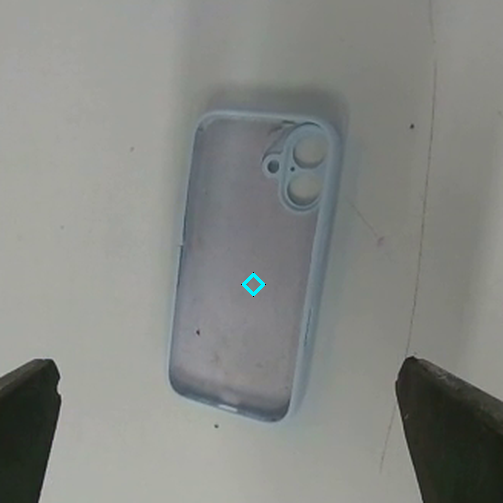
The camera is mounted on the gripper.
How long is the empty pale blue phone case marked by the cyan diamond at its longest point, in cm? 15.2
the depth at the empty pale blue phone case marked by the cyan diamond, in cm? 30.4
